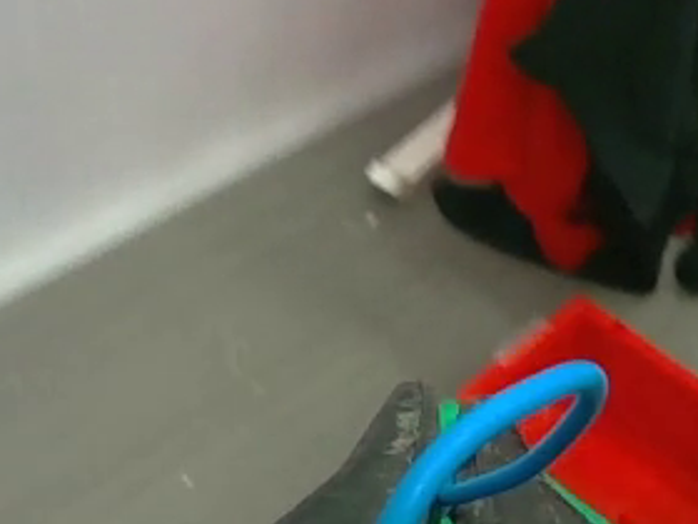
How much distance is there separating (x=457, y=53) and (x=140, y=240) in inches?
14.08

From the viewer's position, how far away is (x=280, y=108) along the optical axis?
904mm

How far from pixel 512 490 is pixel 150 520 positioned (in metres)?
0.598

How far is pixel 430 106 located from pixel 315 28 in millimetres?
127

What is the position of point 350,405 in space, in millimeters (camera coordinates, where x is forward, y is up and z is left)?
(725, -96, -3)

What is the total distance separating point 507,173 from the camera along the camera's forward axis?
671 millimetres

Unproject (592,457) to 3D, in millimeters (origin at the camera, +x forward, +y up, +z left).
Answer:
(690, -128, -160)

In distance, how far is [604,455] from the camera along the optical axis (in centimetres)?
69.2

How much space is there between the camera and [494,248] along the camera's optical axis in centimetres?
82.3

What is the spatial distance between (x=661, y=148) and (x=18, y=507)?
0.440 meters

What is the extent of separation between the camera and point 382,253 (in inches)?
32.36

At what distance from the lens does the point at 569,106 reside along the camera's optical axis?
58.7 cm

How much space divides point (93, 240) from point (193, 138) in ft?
0.361

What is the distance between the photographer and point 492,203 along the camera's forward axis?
83.7 centimetres

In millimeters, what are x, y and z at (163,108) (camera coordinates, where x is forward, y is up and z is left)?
(821, 114, 136)

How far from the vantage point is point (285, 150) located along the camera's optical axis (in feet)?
2.969

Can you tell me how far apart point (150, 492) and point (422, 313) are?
22.8 centimetres

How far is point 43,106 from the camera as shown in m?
0.749
